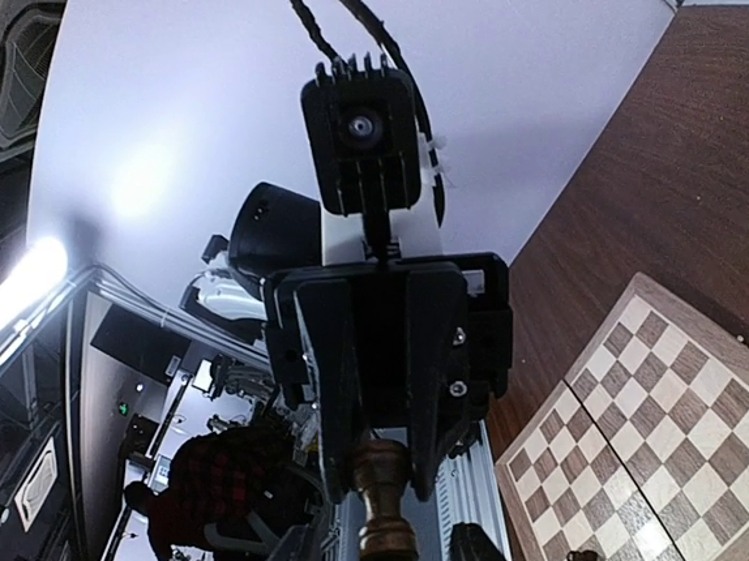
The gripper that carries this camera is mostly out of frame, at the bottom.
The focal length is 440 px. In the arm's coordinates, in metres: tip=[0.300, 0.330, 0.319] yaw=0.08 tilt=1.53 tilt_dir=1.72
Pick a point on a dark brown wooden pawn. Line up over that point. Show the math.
Dark brown wooden pawn: at (581, 557)
Where the gripper would land: (384, 546)
Offset right in the picture: about -0.125 m, ignoring height (the point only appears right of the landing spot because of the viewpoint)
Offset up in the picture: about 0.116 m, ignoring height (the point only appears below the landing spot because of the viewpoint)
Picture right, in the arm's axes = (cos(yaw), sin(yaw)) = (cos(0.08), sin(0.08)) = (0.997, 0.080)
Picture up, in the arm's axes = (-sin(yaw), cos(yaw)) = (-0.080, 0.997)
Move = offset right * picture right + offset up * picture up = -0.125 * (0.997, 0.080) + 0.116 * (-0.080, 0.997) = (-0.134, 0.106) m
New position = tip + move = (0.300, 0.330) + (-0.134, 0.106) = (0.166, 0.436) m
Distance to move = sqrt((-0.134)^2 + 0.106^2) = 0.171 m
Lined up before moving (within 0.02 m)? 0.171 >= 0.02, so no
